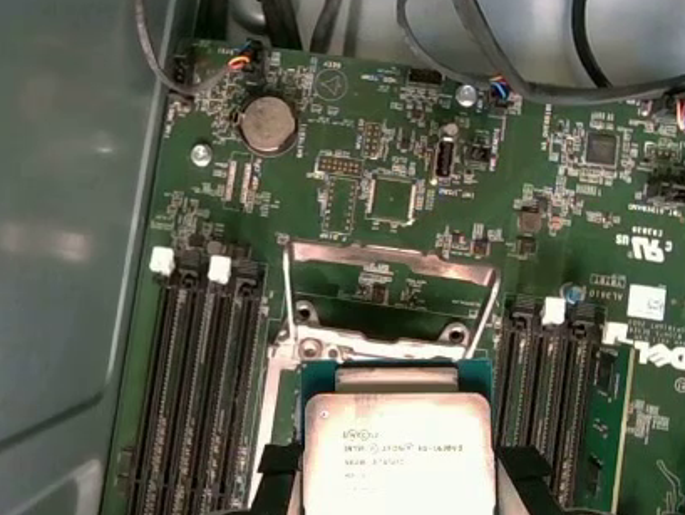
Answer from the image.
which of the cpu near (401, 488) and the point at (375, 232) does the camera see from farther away point at (375, 232)
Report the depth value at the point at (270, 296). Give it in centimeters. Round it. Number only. 24
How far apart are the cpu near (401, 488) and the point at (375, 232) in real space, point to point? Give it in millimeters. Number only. 115
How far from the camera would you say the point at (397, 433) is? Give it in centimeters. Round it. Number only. 15
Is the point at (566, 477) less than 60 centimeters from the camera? yep
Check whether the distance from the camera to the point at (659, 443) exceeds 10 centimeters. yep
